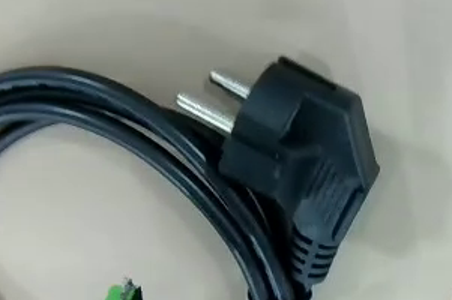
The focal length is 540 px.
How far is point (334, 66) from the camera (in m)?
0.15
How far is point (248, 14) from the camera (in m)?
0.15
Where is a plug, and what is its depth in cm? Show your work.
Pixel: (298, 146)
Edge pixels: (249, 188), (362, 111)
Span in pixels = √((362 − 249)² + (188 − 111)²) = 137 px
True span ≈ 3.4 cm
Distance from the camera = focal length × true span / span in pixels = 540 × 3.4 / 137 = 13.4 cm
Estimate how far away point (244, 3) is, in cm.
14.8
